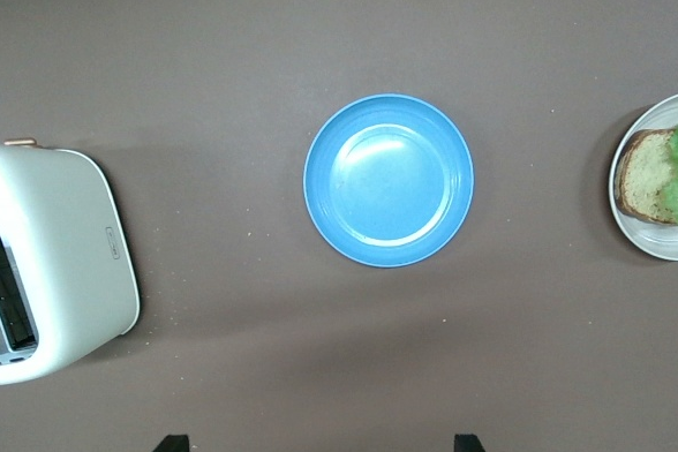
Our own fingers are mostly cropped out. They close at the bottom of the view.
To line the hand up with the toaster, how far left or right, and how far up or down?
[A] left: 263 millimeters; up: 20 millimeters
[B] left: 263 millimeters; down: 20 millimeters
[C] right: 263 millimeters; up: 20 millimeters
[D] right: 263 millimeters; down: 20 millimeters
[A] left: 263 millimeters; up: 20 millimeters
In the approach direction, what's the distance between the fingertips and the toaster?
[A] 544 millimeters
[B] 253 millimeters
[B] 253 millimeters
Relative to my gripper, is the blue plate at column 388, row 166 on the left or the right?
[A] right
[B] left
[A] right
